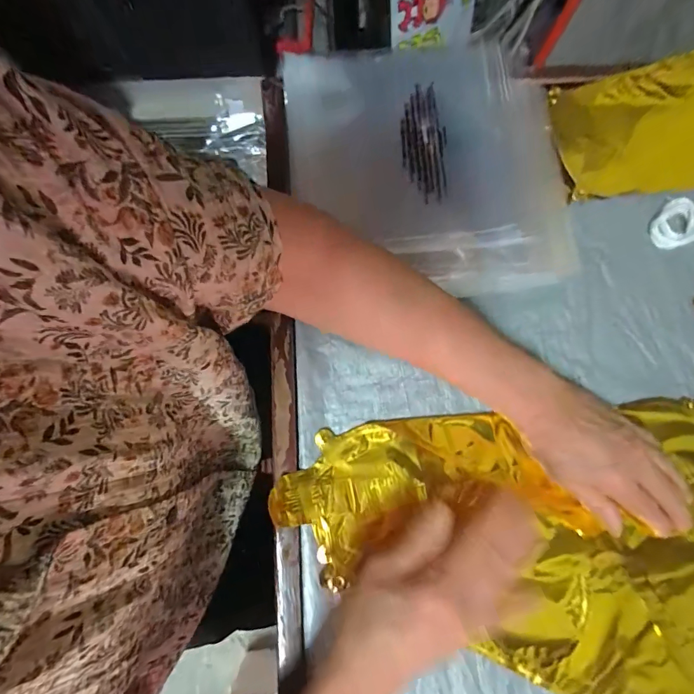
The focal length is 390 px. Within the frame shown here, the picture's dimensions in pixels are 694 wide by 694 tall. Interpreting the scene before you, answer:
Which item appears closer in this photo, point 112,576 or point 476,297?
point 112,576

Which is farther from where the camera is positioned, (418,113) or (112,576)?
(418,113)

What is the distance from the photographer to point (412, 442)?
342 millimetres

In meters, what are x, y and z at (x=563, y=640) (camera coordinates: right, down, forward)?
(0.178, 0.242, 0.318)

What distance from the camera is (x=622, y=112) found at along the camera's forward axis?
39.7 centimetres

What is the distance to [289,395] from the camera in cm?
34.2

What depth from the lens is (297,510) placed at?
1.061ft

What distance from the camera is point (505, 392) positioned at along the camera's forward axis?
30.7cm

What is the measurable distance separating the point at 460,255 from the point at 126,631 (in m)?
0.378

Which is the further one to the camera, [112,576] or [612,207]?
[612,207]

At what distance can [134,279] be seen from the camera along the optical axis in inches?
7.47

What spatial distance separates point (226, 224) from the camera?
20.6 cm

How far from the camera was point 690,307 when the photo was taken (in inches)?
14.93

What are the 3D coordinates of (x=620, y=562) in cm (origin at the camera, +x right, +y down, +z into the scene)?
(23.8, 18.7, 33.6)

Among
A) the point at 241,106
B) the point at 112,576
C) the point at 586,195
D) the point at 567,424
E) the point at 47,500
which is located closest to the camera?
the point at 47,500

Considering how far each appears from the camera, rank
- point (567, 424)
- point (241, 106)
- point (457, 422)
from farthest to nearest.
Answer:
point (241, 106) → point (457, 422) → point (567, 424)

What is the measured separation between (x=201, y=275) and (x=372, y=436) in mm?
206

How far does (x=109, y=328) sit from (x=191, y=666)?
1.108 metres

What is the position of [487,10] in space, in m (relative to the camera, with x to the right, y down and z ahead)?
(0.412, -0.985, 1.130)

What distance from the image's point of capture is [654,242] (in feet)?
1.242

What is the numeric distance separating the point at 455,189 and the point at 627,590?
0.388 meters

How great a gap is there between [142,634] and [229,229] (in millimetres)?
274

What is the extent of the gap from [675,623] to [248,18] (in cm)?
155.6
